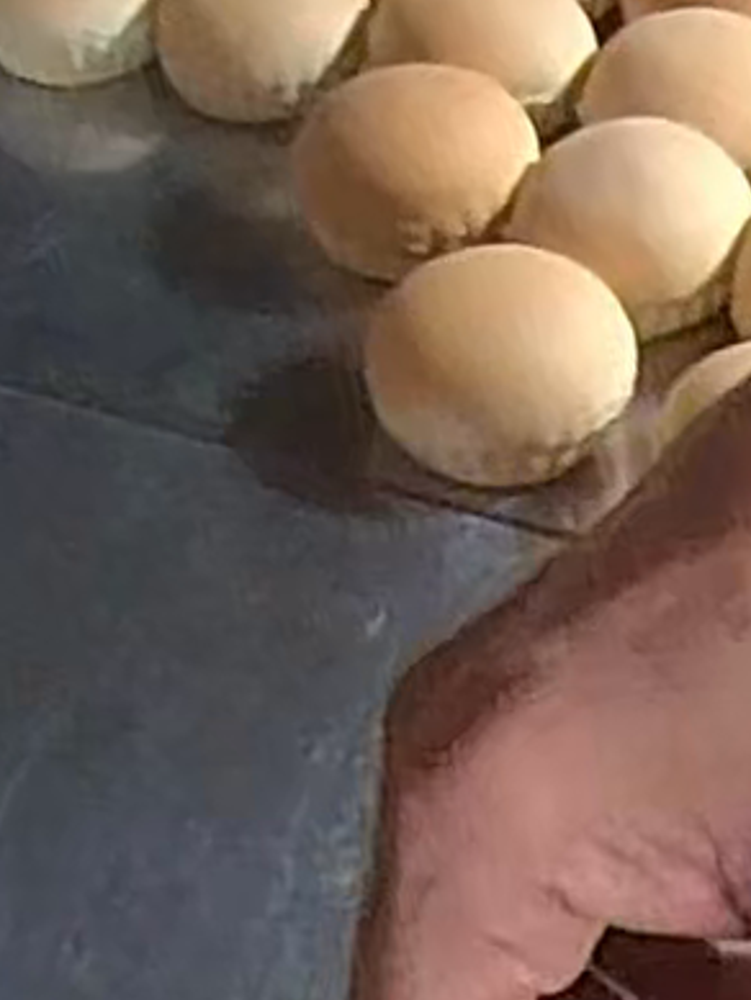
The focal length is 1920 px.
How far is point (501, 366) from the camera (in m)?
0.663
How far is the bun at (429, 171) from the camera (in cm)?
75.4
